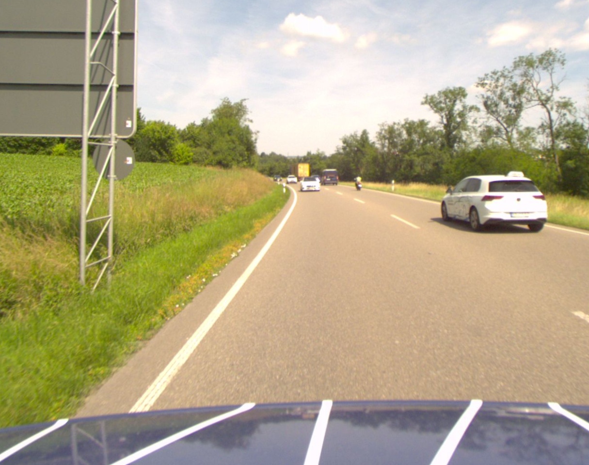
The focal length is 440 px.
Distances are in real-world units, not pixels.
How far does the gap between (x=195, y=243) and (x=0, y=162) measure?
34.6 metres

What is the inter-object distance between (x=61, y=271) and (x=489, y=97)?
70.4 meters

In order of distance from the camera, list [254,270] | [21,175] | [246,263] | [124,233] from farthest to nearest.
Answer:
[21,175] → [124,233] → [246,263] → [254,270]

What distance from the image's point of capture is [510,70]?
175ft

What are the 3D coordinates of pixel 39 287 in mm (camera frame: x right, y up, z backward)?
(-3186, -657, -5972)

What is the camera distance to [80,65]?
17.7ft

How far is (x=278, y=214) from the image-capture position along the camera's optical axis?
61.2 ft

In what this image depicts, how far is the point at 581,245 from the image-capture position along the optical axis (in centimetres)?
928

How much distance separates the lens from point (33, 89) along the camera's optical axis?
21.0 ft

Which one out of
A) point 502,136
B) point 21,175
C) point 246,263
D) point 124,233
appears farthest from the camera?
point 502,136

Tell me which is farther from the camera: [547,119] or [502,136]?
[502,136]

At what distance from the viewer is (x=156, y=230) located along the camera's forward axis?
10747mm

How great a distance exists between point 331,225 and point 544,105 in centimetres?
5307

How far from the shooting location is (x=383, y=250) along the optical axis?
9.63 metres

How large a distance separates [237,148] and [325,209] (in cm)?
3881

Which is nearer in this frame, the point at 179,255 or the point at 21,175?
the point at 179,255

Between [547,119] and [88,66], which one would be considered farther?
[547,119]

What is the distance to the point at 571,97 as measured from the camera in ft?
166

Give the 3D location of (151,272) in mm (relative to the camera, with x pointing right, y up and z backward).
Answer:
(-2428, -644, -7927)

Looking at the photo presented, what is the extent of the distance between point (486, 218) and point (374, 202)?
48.1 ft

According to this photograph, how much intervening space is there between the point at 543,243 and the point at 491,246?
4.15 feet

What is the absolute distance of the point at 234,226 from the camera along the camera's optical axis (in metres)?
12.9

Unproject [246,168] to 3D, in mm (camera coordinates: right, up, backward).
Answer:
(-5613, 7799, -53059)
